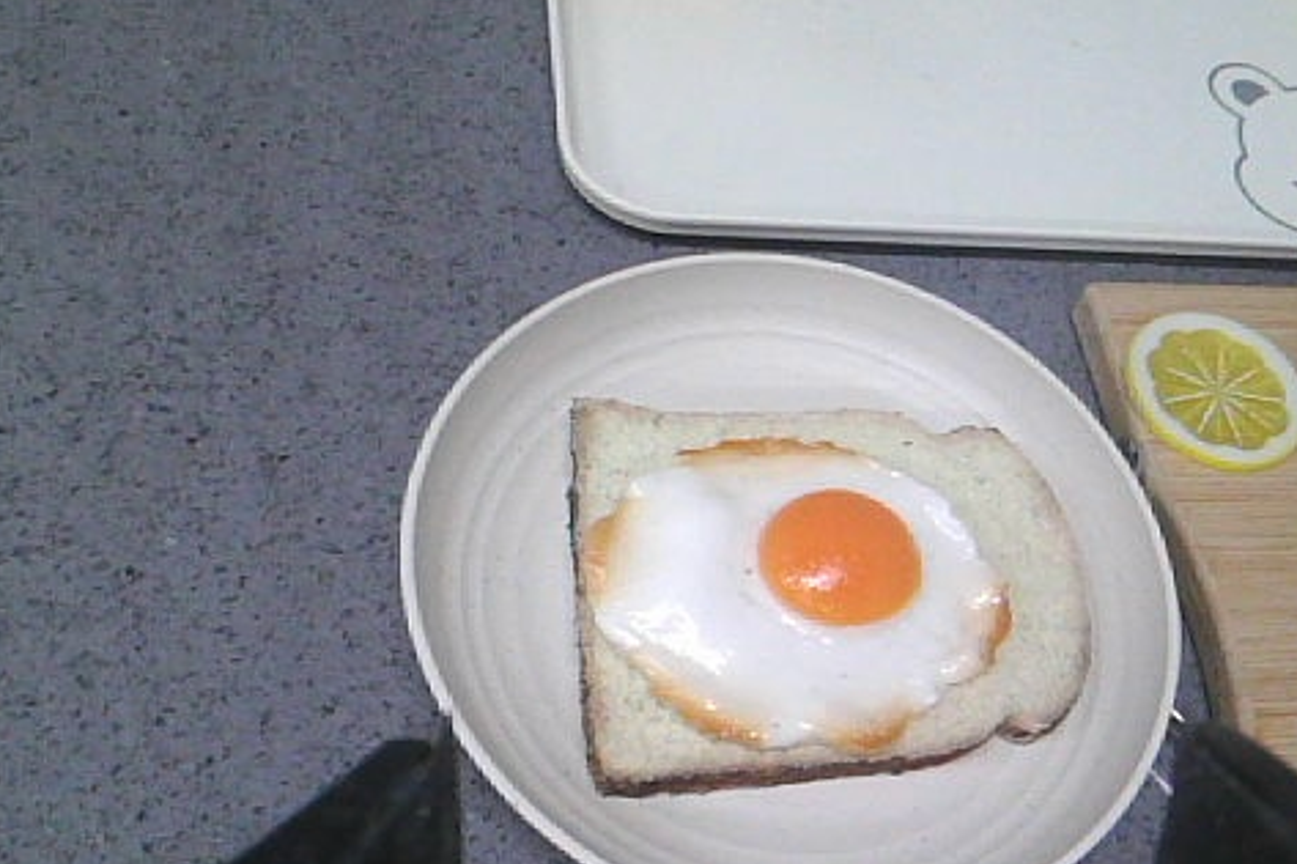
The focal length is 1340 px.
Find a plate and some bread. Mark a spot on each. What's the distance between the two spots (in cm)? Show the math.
Plate: pixel (922, 851), depth ~ 32.2 cm
Bread: pixel (648, 750), depth ~ 30.9 cm
Gap across the image ~ 6.9 cm
Depth gap = 32.2 - 30.9 = 1.3 cm
Total distance = sqrt(gap across the image**2 + depth gap**2) = sqrt(6.9**2 + 1.3**2) = 7.0 cm
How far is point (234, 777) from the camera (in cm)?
30.3
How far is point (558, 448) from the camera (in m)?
0.36
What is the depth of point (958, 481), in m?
0.37
